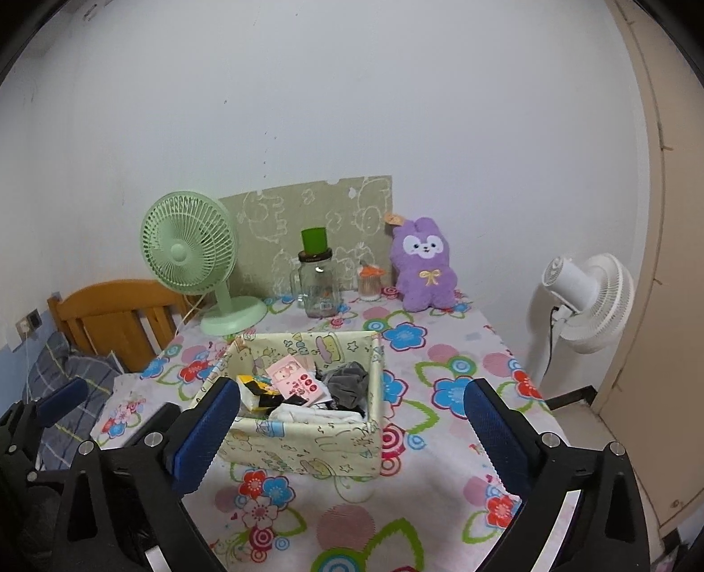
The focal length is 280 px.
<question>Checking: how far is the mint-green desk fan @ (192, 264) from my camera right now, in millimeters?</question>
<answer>The depth is 460 mm.</answer>
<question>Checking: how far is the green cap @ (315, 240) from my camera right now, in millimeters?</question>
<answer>The depth is 548 mm.</answer>
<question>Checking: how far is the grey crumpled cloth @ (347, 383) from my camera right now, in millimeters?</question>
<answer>The depth is 292 mm.</answer>
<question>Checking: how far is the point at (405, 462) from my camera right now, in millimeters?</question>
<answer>The depth is 260 mm.</answer>
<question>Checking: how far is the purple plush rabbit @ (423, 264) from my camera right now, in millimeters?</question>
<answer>The depth is 574 mm.</answer>
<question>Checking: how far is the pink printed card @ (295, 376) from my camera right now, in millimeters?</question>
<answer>The depth is 302 mm.</answer>
